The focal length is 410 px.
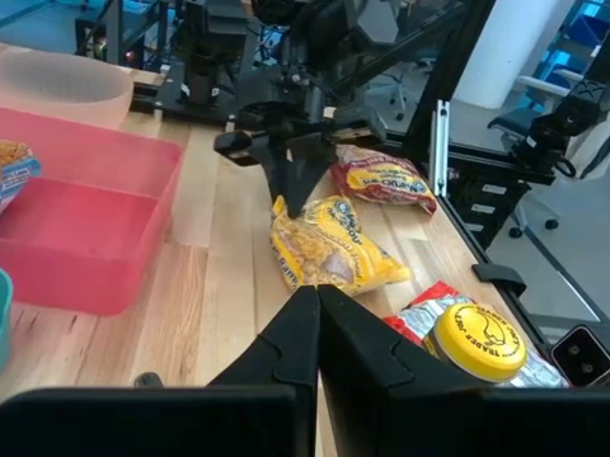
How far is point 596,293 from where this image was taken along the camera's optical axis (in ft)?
7.00

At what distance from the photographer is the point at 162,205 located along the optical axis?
1.123 feet

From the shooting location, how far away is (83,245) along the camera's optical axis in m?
0.36

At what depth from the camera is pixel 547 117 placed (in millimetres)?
720

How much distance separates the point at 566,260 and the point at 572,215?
68.6 cm

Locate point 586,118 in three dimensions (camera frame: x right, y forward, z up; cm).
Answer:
(44.8, 67.6, 17.5)

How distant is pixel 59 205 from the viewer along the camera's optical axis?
0.40 m

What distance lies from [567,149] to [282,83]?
0.65m

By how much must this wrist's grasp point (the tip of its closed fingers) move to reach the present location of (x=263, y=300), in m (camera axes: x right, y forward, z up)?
(-0.042, 0.256, -0.044)

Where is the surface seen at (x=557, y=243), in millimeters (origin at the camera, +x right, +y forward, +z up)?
(1474, 2475, -87)

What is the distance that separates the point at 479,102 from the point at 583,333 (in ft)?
13.36

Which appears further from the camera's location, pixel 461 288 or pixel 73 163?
pixel 461 288

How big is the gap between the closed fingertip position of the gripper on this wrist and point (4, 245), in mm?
251

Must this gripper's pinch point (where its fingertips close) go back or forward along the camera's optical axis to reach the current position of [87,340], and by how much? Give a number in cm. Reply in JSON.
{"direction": "forward", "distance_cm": 17.8}

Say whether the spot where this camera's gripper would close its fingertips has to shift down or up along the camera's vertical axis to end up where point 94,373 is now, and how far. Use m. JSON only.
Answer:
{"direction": "down", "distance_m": 0.079}

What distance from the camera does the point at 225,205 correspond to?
1.542ft

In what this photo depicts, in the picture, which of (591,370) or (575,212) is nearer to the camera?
(591,370)

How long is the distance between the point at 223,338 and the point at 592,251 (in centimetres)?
279.5

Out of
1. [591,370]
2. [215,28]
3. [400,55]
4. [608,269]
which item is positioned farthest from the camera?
[608,269]

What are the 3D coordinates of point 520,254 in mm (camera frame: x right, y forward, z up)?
(1177, 2308, -144)

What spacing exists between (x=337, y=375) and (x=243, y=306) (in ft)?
0.92

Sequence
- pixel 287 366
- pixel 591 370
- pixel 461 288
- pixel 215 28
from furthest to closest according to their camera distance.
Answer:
pixel 215 28, pixel 461 288, pixel 591 370, pixel 287 366

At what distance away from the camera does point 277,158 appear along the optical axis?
419 millimetres

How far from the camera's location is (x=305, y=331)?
77 mm

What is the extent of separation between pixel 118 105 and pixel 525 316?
51.8cm

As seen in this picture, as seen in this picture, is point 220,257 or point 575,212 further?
point 575,212

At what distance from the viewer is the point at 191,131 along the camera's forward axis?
600 mm
